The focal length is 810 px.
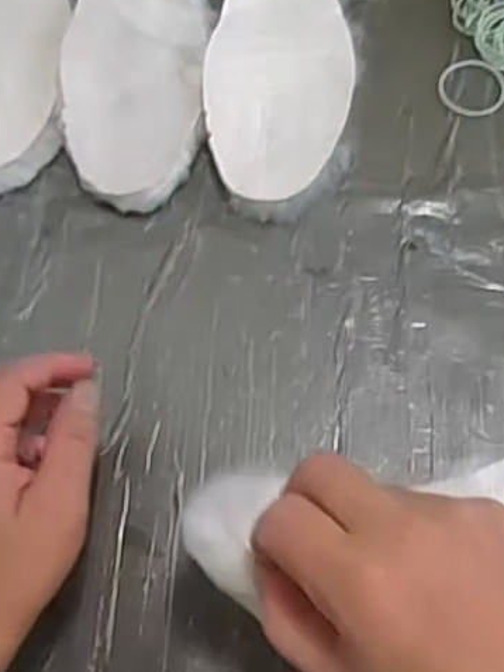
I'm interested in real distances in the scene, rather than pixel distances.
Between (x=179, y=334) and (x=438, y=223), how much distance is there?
0.169 meters

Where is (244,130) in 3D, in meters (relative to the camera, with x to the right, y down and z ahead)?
(-0.004, -0.124, 0.499)

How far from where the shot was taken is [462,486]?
1.342 feet

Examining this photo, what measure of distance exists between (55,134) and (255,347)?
0.601 ft

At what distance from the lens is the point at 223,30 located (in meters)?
0.521

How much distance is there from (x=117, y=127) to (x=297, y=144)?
0.110 metres

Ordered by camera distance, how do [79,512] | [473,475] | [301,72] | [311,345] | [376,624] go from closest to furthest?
[376,624] → [79,512] → [473,475] → [311,345] → [301,72]

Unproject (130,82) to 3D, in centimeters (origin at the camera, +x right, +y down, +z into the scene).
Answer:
(-7.5, -15.6, 51.7)

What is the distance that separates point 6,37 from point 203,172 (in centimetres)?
15.9

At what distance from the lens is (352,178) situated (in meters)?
0.500

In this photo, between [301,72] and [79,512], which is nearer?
[79,512]

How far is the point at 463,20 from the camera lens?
53.4 cm

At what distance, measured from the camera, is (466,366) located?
0.453 metres

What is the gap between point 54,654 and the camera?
0.410 metres

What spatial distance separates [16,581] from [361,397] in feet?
0.683

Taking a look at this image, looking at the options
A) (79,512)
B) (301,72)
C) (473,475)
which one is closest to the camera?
(79,512)

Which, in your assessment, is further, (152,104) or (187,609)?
(152,104)

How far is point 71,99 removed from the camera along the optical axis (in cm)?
50.5

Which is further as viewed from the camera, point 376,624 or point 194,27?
point 194,27

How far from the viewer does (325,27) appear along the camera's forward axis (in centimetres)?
52.3

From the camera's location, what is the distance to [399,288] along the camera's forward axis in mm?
475

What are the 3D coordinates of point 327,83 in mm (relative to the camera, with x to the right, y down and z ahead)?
(47, -155, 509)

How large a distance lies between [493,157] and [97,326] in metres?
0.261
